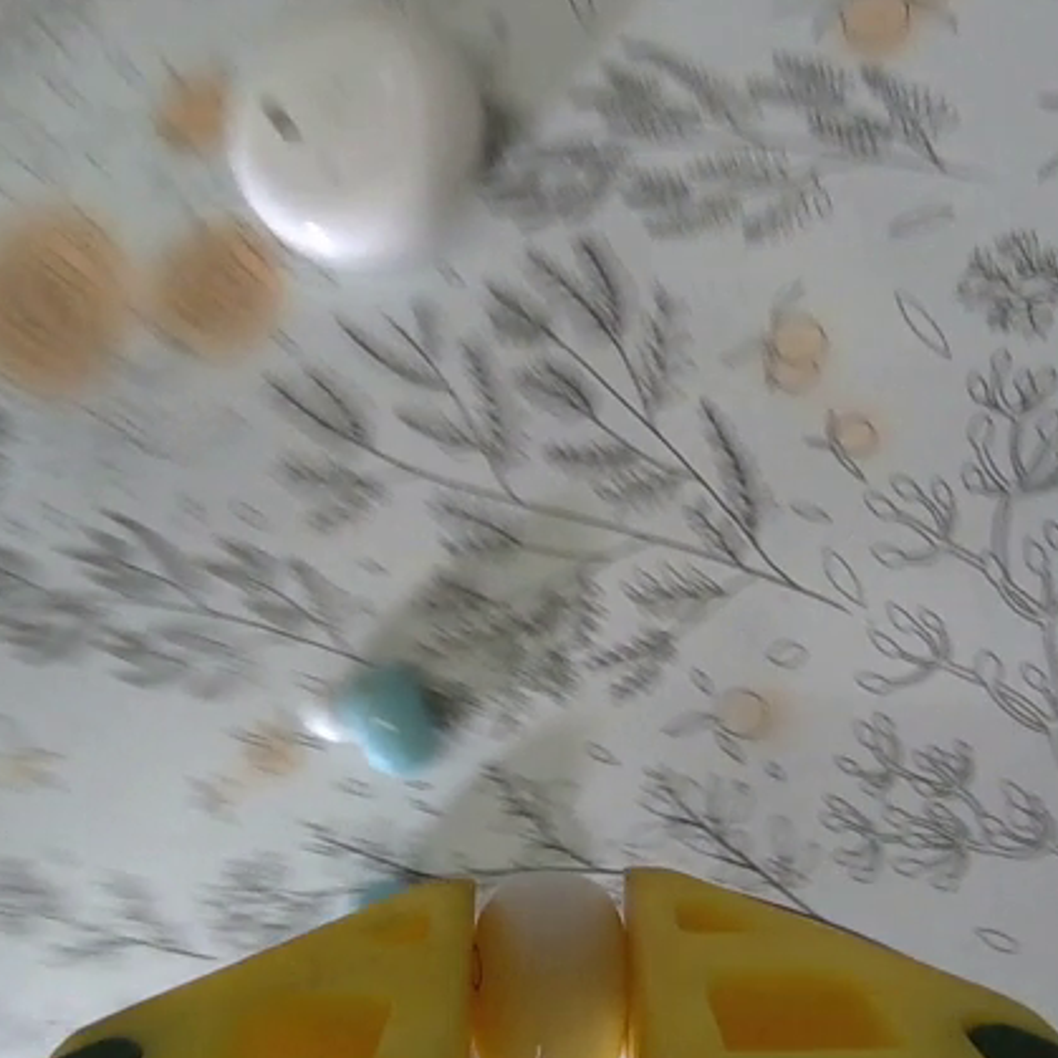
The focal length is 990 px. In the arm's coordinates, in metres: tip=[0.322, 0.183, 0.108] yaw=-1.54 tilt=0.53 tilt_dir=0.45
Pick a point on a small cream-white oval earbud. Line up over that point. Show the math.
Small cream-white oval earbud: at (549, 983)
Going straight down, the gripper lands at: (550, 925)
Error right in the picture ≈ 0.003 m
Error up in the picture ≈ 0.000 m
Picture right, in the arm's axes = (cos(yaw), sin(yaw)) = (cos(-1.54), sin(-1.54)) = (0.031, -1.000)
Picture up, in the arm's axes = (-sin(yaw), cos(yaw)) = (1.000, 0.031)
Move = error right × picture right + error up × picture up = 0.003 × (0.031, -1.000) + 0.000 × (1.000, 0.031) = (0.000, -0.003) m
Goal = tip + move = (0.322, 0.183) + (0.000, -0.003) = (0.322, 0.180) m
Distance to move = √(0.000² + (-0.003)²) = 0.003 m
Already lined up (within 0.02 m)? 0.003 < 0.02, so yes
